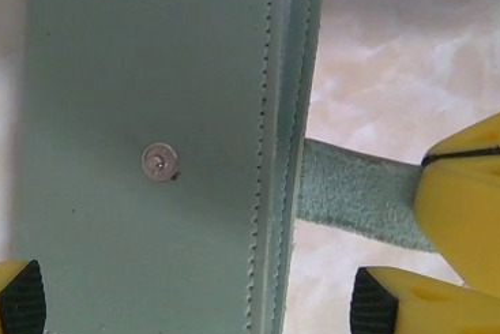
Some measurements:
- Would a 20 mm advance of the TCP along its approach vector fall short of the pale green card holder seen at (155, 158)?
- Yes.
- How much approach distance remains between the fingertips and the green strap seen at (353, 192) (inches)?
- 1.3 in.
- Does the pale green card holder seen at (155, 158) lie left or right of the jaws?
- Left.
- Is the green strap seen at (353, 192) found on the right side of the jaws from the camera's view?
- Yes.
